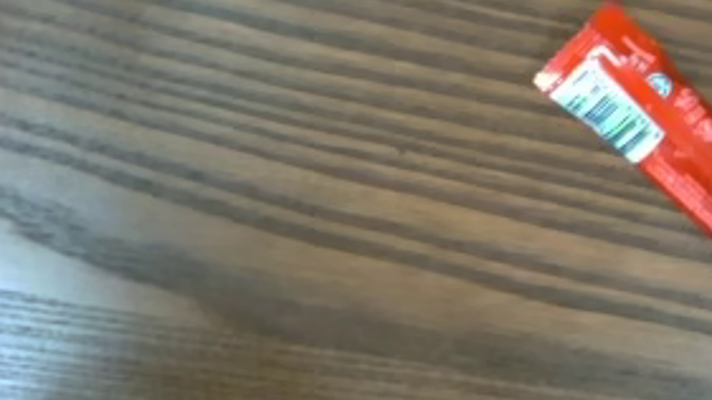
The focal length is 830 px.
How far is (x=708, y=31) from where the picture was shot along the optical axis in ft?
0.784

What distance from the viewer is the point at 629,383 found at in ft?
0.857

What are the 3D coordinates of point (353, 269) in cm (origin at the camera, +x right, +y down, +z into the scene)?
(0.0, 2.1, 26.0)

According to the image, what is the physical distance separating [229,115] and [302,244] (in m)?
0.046

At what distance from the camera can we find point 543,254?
10.04 inches

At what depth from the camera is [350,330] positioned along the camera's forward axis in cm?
26.4

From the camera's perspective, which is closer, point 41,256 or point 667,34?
point 667,34

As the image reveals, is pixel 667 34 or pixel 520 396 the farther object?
pixel 520 396

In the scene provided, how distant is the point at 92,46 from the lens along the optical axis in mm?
252

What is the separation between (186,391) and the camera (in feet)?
0.889

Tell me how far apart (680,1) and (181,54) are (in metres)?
0.151

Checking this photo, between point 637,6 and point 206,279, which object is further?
point 206,279

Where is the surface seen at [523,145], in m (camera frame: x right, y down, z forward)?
(0.051, -0.017, 0.249)

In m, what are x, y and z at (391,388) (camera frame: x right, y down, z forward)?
(0.012, 0.060, 0.267)

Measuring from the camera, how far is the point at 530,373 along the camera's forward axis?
0.862 ft

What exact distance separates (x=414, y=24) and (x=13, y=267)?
0.147m

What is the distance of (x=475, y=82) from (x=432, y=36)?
0.062 feet

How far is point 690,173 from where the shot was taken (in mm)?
241

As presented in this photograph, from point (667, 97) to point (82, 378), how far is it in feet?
0.666

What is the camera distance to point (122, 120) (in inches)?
10.06

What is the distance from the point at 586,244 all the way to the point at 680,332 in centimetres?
4.2
